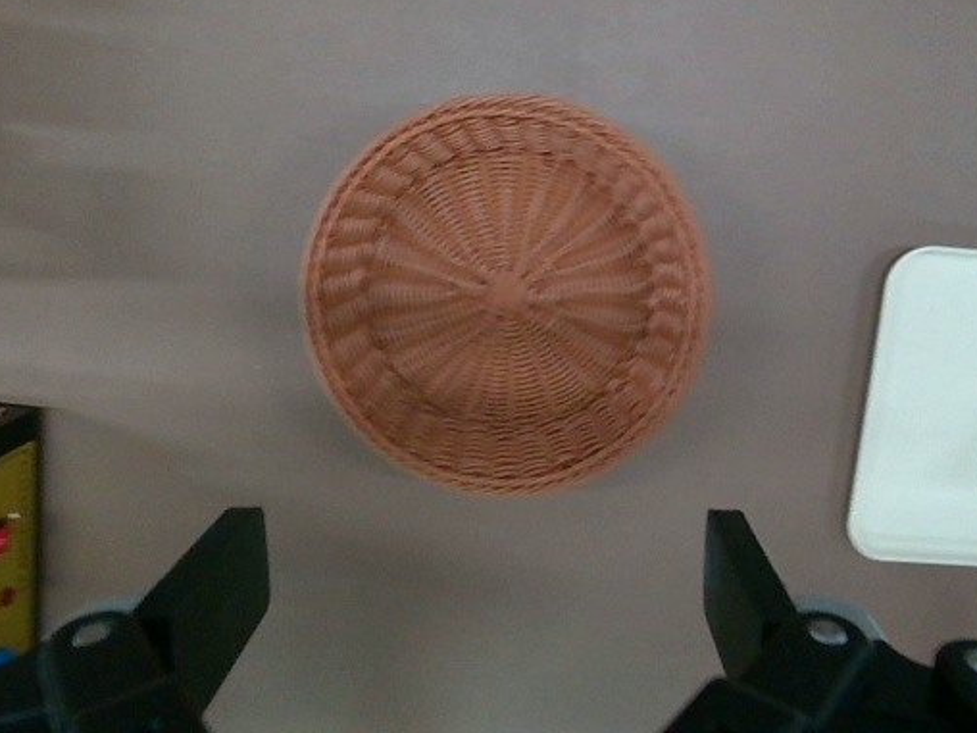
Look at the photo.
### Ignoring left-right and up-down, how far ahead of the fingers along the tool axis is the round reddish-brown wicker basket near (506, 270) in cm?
41.3 centimetres.

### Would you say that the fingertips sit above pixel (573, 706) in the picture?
Yes.

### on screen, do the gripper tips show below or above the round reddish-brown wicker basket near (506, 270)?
Below.

